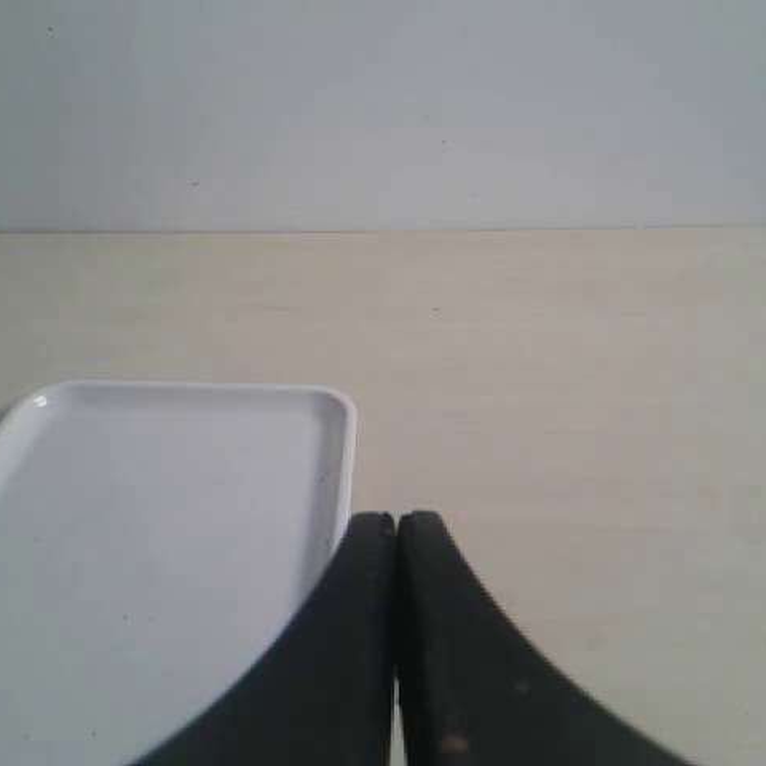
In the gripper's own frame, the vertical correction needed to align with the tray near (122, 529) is 13.9 centimetres down.
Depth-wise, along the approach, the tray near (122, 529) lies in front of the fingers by 22.8 centimetres.
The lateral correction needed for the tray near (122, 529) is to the left.
